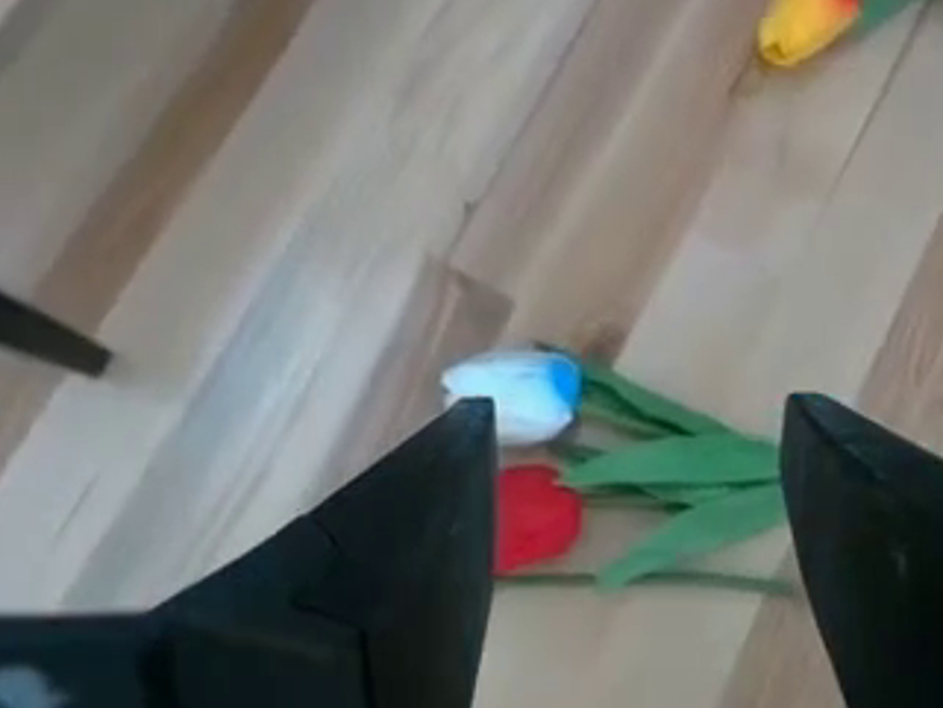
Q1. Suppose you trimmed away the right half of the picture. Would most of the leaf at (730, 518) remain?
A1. no

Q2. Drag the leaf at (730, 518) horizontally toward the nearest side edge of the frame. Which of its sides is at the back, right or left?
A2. left

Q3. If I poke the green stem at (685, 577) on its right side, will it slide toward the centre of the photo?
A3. yes

